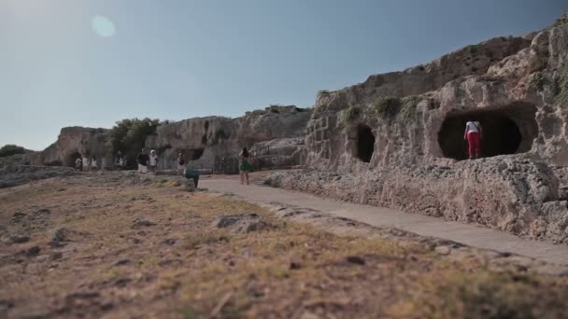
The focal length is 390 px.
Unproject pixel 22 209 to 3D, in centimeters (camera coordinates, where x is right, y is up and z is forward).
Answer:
(-640, -123, 945)

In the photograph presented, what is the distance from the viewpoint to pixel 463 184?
21.0 ft

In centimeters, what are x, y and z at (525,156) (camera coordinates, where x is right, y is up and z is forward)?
(610, 8, 973)

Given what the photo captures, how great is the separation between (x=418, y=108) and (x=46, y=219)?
1090 centimetres

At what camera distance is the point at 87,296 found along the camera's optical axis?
2.66 m

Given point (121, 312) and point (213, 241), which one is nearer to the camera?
point (121, 312)

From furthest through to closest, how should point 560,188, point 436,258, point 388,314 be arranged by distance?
point 560,188
point 436,258
point 388,314

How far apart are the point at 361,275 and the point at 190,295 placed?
3.81ft

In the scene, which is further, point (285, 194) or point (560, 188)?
point (285, 194)

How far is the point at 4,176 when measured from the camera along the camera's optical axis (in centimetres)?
2108

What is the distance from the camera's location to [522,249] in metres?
4.62

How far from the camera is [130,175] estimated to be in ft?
56.1

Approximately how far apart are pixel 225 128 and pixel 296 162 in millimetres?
11144

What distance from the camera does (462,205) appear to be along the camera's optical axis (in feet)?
20.8

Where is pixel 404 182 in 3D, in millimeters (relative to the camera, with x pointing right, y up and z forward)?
(2404, -458, 7723)

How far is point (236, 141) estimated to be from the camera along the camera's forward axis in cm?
3016

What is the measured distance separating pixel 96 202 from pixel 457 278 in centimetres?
896

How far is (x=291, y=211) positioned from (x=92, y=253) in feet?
10.1

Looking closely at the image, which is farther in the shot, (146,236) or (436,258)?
(146,236)

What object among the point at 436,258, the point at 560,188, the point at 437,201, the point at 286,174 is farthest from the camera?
the point at 286,174

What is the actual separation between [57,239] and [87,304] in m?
2.87

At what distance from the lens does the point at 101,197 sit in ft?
34.3

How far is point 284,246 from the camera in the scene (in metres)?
3.57
